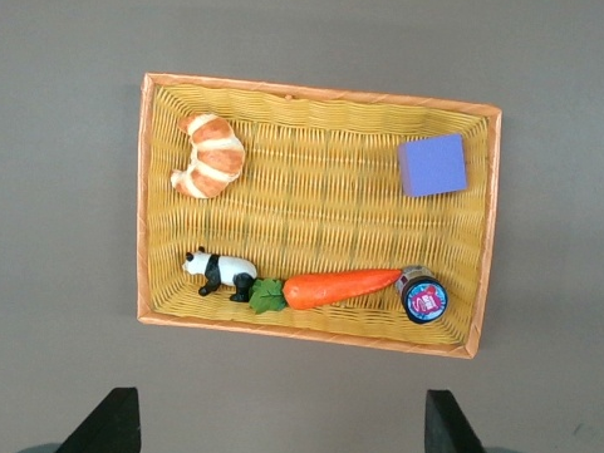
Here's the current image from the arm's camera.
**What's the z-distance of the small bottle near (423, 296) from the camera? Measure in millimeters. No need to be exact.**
Approx. 513 mm.

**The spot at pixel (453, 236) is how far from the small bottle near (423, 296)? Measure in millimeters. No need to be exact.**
Approx. 108 mm.

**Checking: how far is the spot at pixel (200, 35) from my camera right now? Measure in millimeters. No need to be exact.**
Approx. 596 mm.

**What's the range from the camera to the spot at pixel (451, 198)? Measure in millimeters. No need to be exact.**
Approx. 581 mm.

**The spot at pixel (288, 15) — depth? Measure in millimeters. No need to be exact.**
Approx. 587 mm.

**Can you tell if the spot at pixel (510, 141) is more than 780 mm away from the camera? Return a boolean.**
False

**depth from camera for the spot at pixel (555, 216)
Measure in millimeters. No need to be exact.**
Approx. 588 mm.

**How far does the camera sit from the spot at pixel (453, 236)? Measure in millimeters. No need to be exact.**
Approx. 583 mm.

